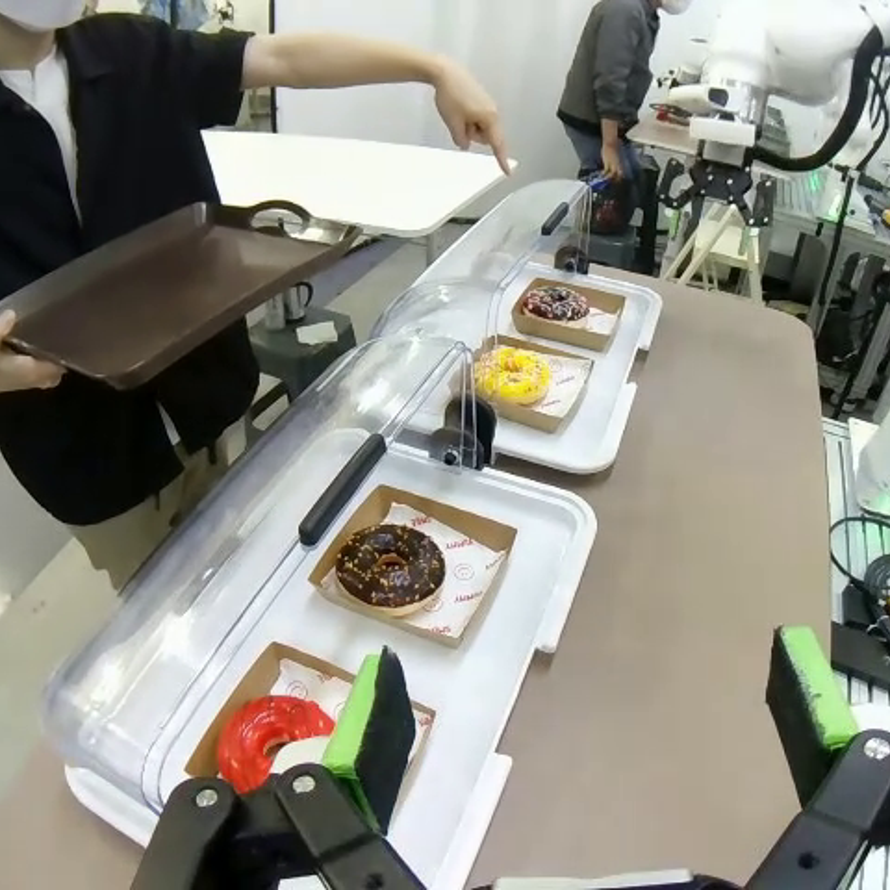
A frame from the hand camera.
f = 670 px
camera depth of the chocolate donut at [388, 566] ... 0.550m.
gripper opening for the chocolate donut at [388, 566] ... 0.091m.
